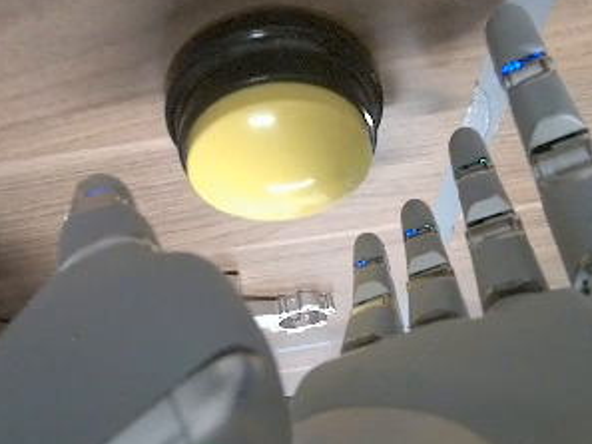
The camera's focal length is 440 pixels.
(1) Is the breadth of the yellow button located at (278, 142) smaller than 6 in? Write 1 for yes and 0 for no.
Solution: 1
